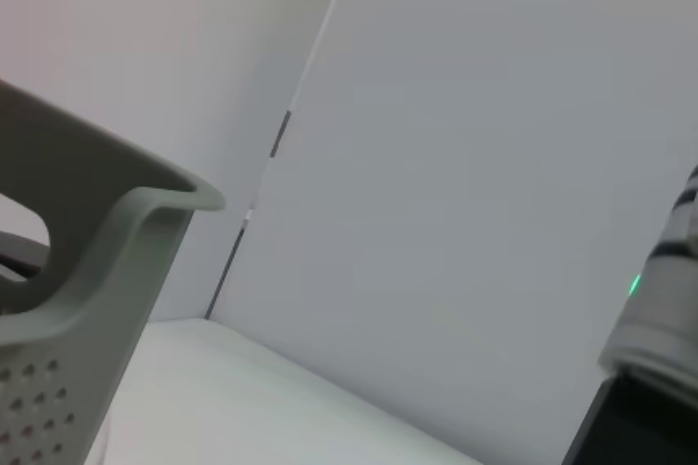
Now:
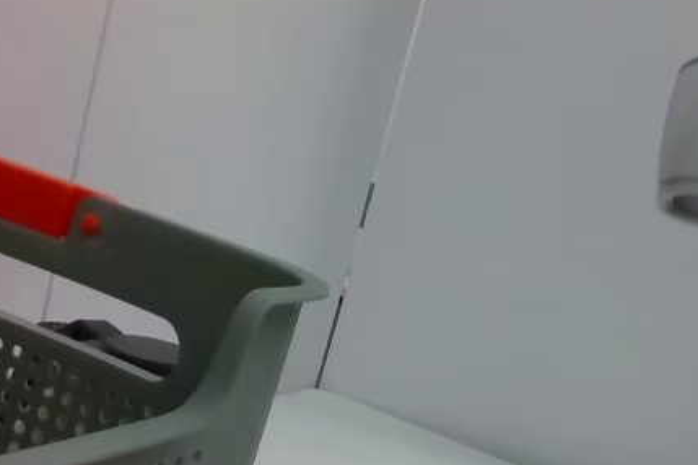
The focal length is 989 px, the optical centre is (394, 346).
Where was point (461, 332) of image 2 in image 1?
[362, 279]
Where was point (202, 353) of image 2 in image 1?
[76, 257]
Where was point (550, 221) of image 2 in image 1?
[466, 176]
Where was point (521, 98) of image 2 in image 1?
[451, 44]
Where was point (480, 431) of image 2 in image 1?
[369, 382]
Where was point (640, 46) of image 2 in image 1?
[577, 8]
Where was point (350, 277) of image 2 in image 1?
[254, 209]
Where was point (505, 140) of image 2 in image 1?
[430, 86]
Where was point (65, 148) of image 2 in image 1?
out of view
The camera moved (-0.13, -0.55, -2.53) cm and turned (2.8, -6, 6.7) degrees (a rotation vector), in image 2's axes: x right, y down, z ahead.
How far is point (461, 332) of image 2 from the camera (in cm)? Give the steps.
In image 1: (362, 279)
Lens distortion: small
Without the rotation = (362, 279) rotated by (-2.8, 6, -6.7) degrees = (461, 325)
Parallax in y = 325 - 332 = -7 px, too small to triangulate
Depth ≈ 91.8 cm
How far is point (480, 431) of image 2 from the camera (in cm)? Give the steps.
In image 1: (369, 382)
Lens distortion: small
Without the rotation = (369, 382) rotated by (-2.8, 6, -6.7) degrees = (480, 427)
Parallax in y = 427 - 431 = -4 px, too small to triangulate
Depth ≈ 92.0 cm
